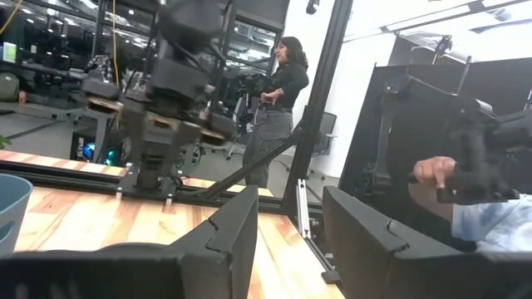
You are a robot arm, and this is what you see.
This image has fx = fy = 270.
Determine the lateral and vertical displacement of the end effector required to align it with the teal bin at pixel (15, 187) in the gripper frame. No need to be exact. You'd move 32 cm left and 10 cm down.
